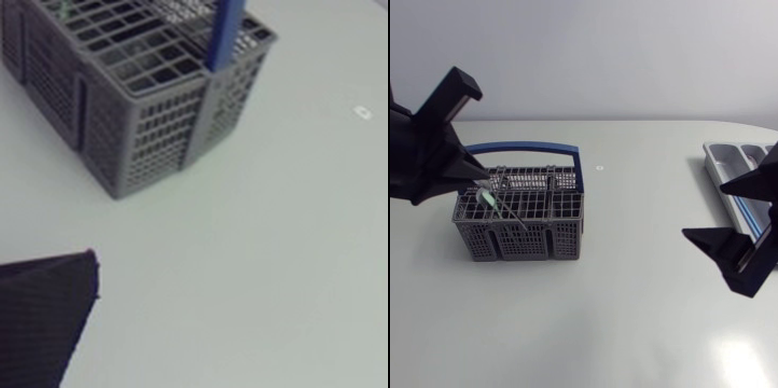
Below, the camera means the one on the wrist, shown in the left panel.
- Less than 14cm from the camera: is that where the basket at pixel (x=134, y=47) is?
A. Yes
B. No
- B
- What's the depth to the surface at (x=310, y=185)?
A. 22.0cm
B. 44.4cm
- B
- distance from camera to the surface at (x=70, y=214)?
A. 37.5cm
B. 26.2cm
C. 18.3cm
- A
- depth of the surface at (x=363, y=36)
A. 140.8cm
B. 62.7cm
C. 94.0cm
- B
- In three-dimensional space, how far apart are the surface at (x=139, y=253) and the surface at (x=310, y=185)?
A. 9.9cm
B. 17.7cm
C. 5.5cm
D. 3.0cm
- B
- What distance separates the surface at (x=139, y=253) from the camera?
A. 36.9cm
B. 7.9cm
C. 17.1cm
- A
